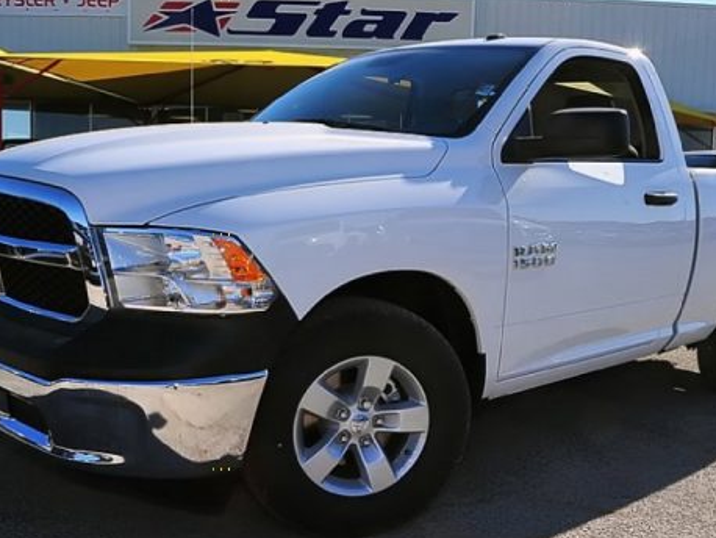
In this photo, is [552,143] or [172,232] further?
[552,143]

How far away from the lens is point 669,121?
4285mm

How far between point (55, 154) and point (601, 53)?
2567 mm

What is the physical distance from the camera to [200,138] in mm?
3042

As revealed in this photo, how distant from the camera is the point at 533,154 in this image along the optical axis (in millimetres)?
3342

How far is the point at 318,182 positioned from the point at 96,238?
2.35 feet

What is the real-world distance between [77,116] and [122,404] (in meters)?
20.5

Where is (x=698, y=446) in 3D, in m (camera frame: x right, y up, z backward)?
(1.69, -0.88, -3.99)

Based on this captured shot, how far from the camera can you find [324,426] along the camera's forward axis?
2.81m

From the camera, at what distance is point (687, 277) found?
416cm

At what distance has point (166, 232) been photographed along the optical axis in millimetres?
2486

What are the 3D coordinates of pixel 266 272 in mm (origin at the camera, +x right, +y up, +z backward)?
(-278, -12, -2530)

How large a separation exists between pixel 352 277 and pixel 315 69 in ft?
42.3

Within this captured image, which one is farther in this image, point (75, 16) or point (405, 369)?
point (75, 16)

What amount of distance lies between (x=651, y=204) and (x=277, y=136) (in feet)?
6.10

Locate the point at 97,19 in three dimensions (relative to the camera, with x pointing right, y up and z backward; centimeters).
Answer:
(-616, 591, -2009)

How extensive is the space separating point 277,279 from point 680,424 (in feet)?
9.22

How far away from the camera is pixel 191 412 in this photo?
2.44 metres

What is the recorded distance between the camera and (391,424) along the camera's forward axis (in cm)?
291

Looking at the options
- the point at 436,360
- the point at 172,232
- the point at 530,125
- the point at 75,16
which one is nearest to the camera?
the point at 172,232

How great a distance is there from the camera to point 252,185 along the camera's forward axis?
2.64m

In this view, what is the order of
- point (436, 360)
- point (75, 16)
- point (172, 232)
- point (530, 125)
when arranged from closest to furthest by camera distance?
point (172, 232), point (436, 360), point (530, 125), point (75, 16)
